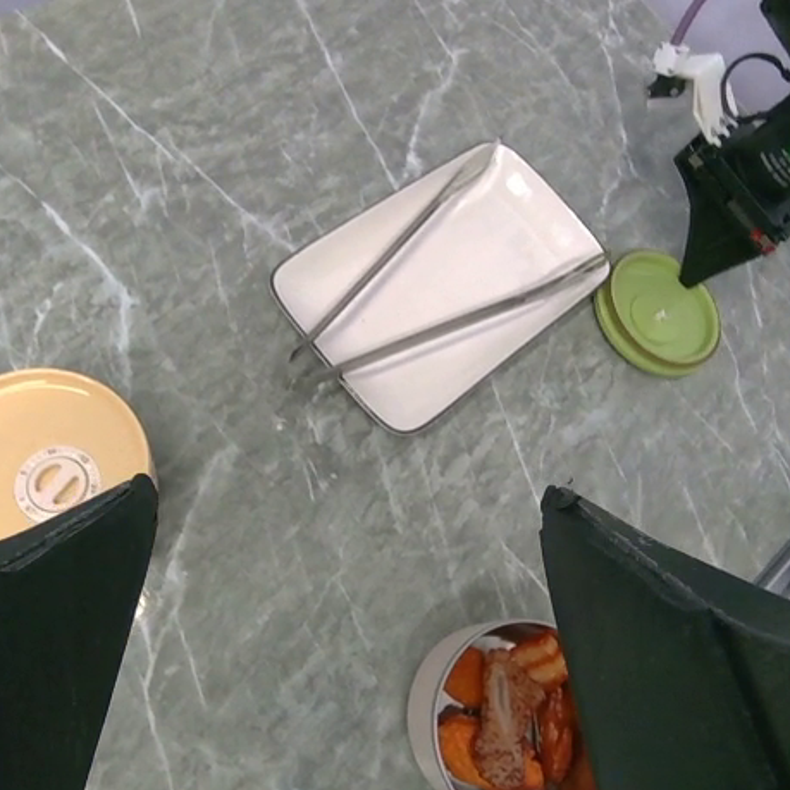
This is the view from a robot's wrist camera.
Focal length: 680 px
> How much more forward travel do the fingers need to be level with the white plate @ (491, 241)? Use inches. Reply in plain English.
I'd say 14.1 inches.
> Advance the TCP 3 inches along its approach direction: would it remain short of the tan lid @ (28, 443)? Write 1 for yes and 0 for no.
1
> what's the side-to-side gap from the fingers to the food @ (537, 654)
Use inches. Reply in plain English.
Probably 4.2 inches right.
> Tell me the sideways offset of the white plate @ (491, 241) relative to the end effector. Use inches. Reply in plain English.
Roughly 3.7 inches right for the white plate @ (491, 241).
